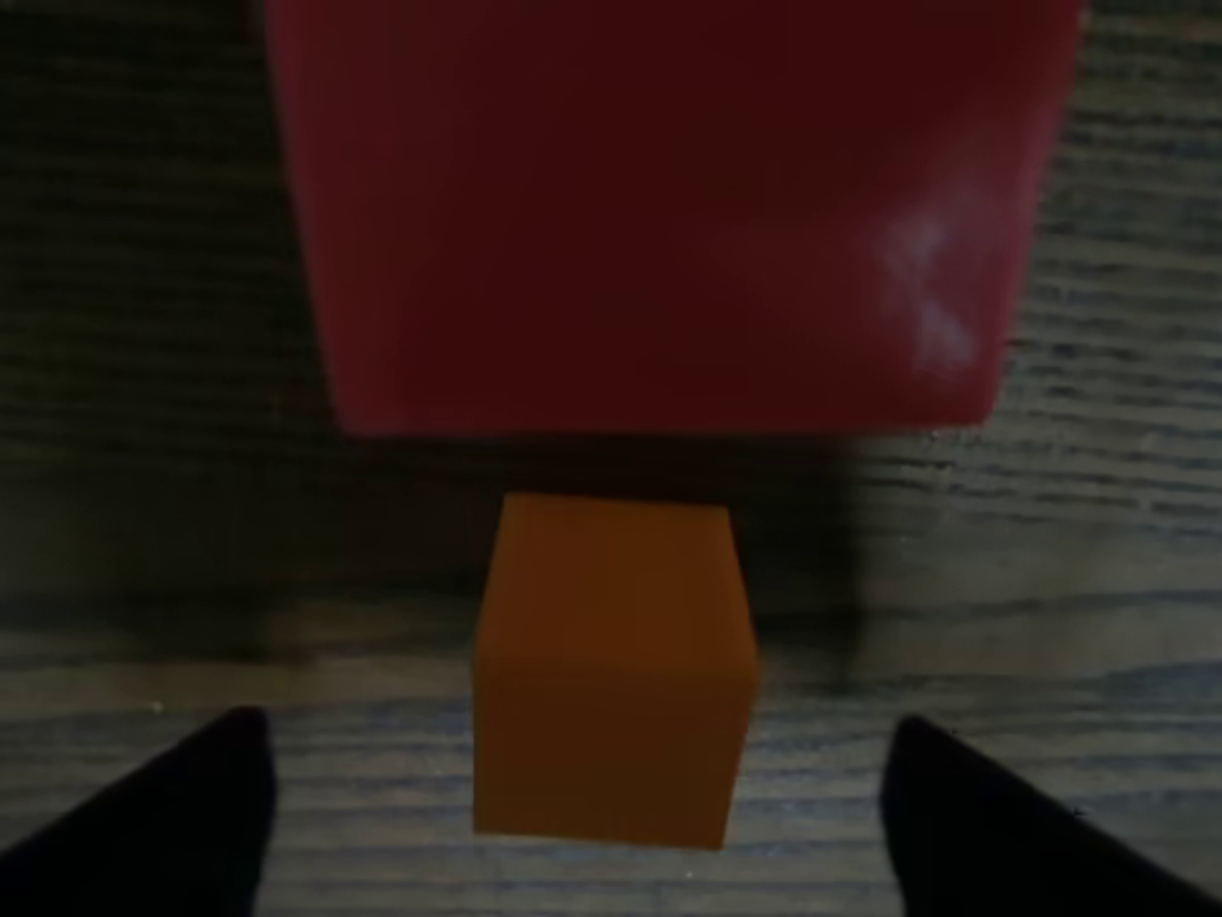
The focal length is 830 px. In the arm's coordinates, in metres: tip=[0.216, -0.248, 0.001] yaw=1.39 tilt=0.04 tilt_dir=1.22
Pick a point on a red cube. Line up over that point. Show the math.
Red cube: pixel (663, 217)
Spot straight below the gripper: (569, 765)
Error right in the image ≈ 0.009 m
Error up in the image ≈ 0.065 m
Image right, in the arm's axes = (cos(yaw), sin(yaw)) = (cos(1.39), sin(1.39)) = (0.180, 0.984)
Image up, in the arm's axes = (-sin(yaw), cos(yaw)) = (-0.984, 0.180)
Move = error right × image right + error up × image up = 0.009 × (0.180, 0.984) + 0.065 × (-0.984, 0.180) = (-0.062, 0.021) m
New position = tip + move = (0.216, -0.248) + (-0.062, 0.021) = (0.154, -0.227) m
Distance to move = √((-0.062)² + 0.021²) = 0.065 m
Lined up before moving (within 0.02 m)? 0.065 ≥ 0.02, so no
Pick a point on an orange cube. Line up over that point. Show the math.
Orange cube: pixel (617, 668)
Spot straight below the gripper: (569, 765)
Error right in the image ≈ 0.005 m
Error up in the image ≈ 0.027 m
Image right, in the arm's axes = (cos(yaw), sin(yaw)) = (cos(1.39), sin(1.39)) = (0.180, 0.984)
Image up, in the arm's axes = (-sin(yaw), cos(yaw)) = (-0.984, 0.180)
Move = error right × image right + error up × image up = 0.005 × (0.180, 0.984) + 0.027 × (-0.984, 0.180) = (-0.026, 0.010) m
New position = tip + move = (0.216, -0.248) + (-0.026, 0.010) = (0.190, -0.238) m
Distance to move = √((-0.026)² + 0.010²) = 0.028 m
Lined up before moving (within 0.02 m)? 0.028 ≥ 0.02, so no
